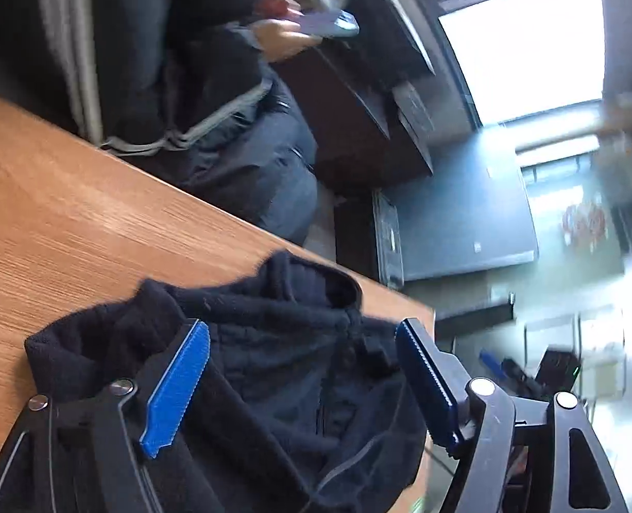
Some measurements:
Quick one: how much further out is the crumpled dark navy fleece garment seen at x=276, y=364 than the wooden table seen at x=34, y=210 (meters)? 0.157 metres
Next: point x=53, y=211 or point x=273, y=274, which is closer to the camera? Point x=53, y=211
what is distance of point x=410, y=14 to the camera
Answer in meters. 1.063 metres
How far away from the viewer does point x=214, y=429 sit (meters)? 0.234 metres
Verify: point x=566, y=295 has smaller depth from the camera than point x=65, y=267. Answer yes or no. No
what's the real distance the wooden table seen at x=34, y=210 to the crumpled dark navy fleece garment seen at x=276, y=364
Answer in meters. 0.270 metres
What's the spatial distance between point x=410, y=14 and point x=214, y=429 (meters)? 1.562 metres
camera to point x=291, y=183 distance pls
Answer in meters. 0.602 metres
